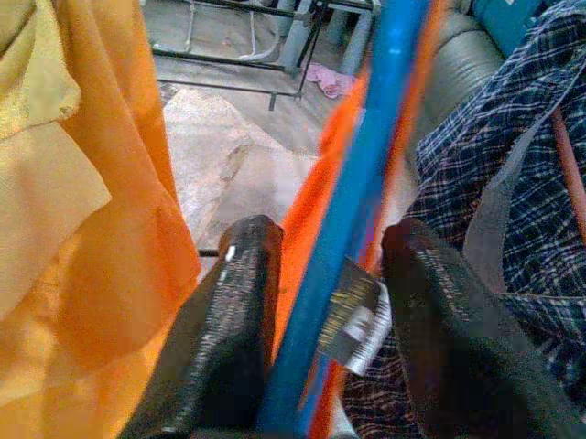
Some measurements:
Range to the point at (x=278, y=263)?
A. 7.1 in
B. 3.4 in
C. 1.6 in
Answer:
B
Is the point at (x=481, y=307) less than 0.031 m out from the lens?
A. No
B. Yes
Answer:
A
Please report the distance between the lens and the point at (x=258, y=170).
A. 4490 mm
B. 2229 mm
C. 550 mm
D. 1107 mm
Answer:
D
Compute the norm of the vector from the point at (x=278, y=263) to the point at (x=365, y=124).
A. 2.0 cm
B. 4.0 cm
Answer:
B
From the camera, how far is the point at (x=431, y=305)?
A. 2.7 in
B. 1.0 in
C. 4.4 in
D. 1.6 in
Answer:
A
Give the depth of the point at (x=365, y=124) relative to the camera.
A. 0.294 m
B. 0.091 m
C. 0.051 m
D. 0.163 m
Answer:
B
